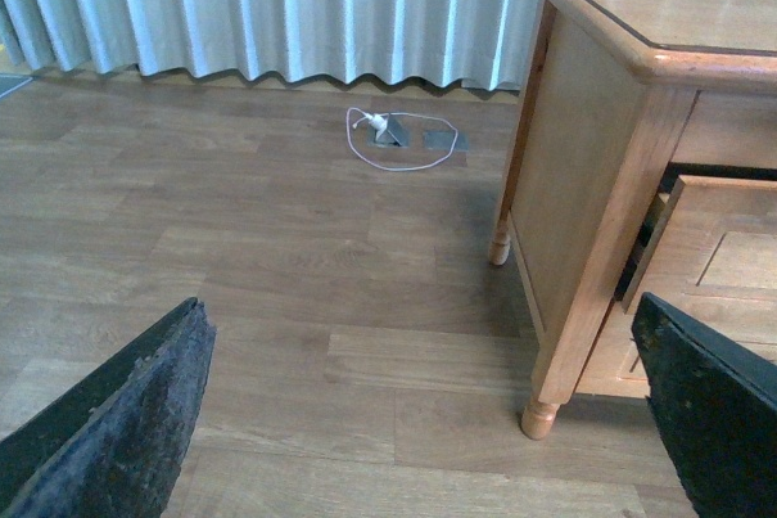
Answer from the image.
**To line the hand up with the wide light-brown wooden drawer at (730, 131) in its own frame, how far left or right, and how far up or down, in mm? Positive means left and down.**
[-279, 76]

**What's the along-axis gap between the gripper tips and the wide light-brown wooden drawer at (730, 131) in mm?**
302

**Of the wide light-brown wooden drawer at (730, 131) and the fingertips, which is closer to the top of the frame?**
the wide light-brown wooden drawer at (730, 131)

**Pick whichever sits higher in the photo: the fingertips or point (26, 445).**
the fingertips

